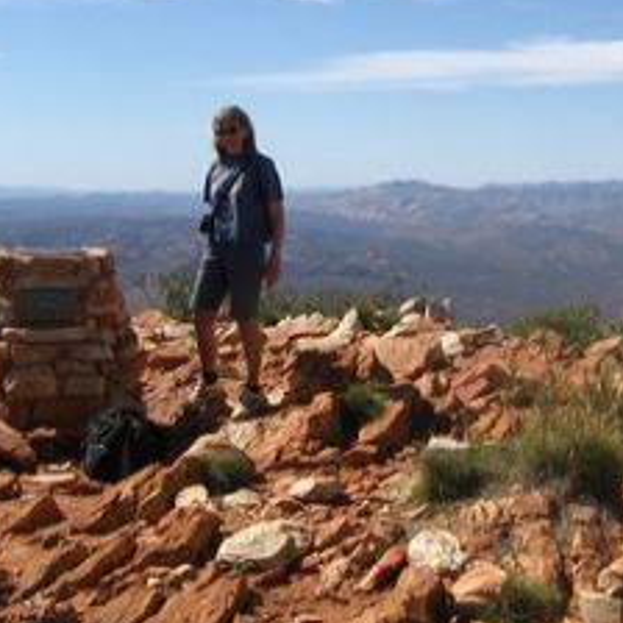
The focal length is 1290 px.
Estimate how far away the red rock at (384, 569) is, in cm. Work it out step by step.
Edge pixels: (404, 545), (361, 592)
Physical size ≈ 33.7 cm
Size in pixels = √((404 − 361)² + (592 − 545)²) = 64 px
Depth = focal length × physical size / size in pixels = 1290 × 33.7 / 64 = 679.3 cm
